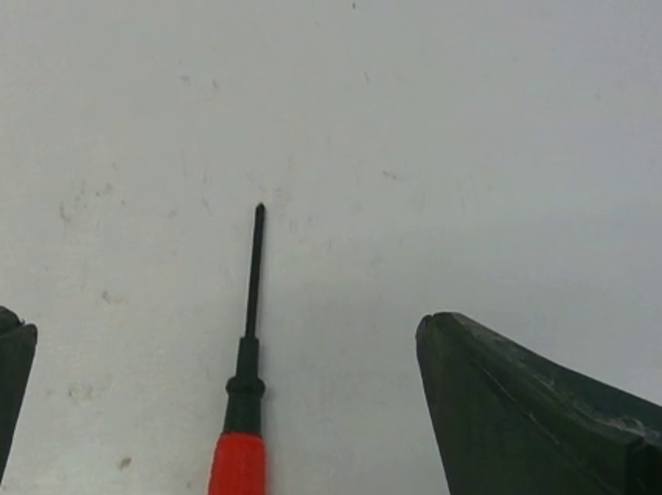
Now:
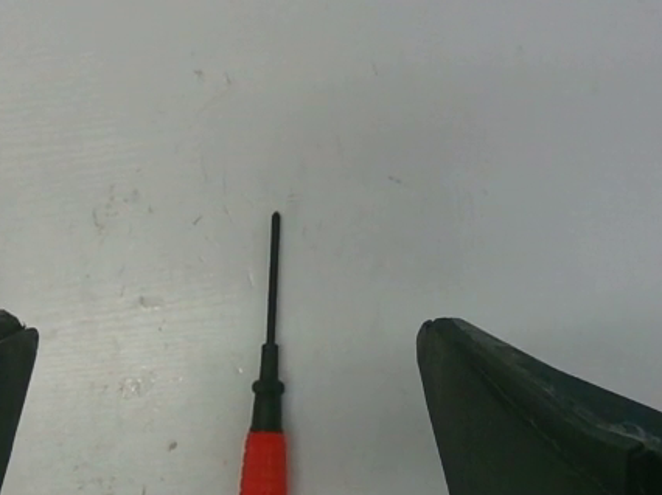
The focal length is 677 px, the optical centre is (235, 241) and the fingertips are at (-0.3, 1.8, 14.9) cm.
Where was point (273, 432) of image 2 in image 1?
[250, 435]
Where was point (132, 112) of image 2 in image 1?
[113, 112]
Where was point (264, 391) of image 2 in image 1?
[241, 389]
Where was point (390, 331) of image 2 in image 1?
[384, 327]
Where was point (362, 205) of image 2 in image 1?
[356, 198]
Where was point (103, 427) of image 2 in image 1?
[42, 439]
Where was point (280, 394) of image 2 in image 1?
[259, 396]
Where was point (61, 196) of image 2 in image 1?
[29, 189]
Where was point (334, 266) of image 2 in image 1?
[325, 259]
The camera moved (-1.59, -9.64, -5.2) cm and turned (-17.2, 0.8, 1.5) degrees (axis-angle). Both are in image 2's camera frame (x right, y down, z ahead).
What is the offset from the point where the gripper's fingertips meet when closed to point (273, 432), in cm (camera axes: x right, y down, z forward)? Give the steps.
Match in image 1: (250, 435)
Lens distortion: small
Without the rotation = (250, 435) rotated by (17.2, -0.8, -1.5) degrees = (242, 226)
Disparity in y = 226 - 432 = -206 px
Pixels from centre = 226 - 241 = -15 px
Depth = (focal length * move down - pixels from centre * move ahead) / disparity = (677 * (-9.64) - (-15) * (-5.2)) / (-206) = (-6526.28 - 78) / (-206) = -6604.28 / (-206) = 32.1 cm
Right of the camera = (x - centre x) * depth / focal length = (273 - 235) * 32.1 / 677 = 1.8 cm
Down from the camera = (y - centre y) * depth / focal length = (432 - 241) * 32.1 / 677 = 9.1 cm
Offset = (right, down, depth) - fingertips = (1.8, 9.1, 32.1) - (-0.3, 1.8, 14.9) = (2.1, 7.3, 17.2) cm
If I closed now, would that point be between the fingertips? no
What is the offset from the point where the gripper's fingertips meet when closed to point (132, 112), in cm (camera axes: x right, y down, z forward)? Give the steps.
Match in image 1: (113, 112)
Lens distortion: small
Without the rotation = (113, 112) rotated by (17.2, -0.8, -1.5) degrees = (82, -116)
Disparity in y = -116 - 112 = -228 px
Pixels from centre = -116 - 241 = -357 px
Depth = (focal length * move down - pixels from centre * move ahead) / disparity = (677 * (-9.64) - (-357) * (-5.2)) / (-228) = (-6526.28 - 1856.4) / (-228) = -8382.68 / (-228) = 36.8 cm
Right of the camera = (x - centre x) * depth / focal length = (132 - 235) * 36.8 / 677 = -5.6 cm
Down from the camera = (y - centre y) * depth / focal length = (112 - 241) * 36.8 / 677 = -7.0 cm
Offset = (right, down, depth) - fingertips = (-5.6, -7.0, 36.8) - (-0.3, 1.8, 14.9) = (-5.3, -8.8, 21.9) cm
If I closed now, would that point be between the fingertips? no
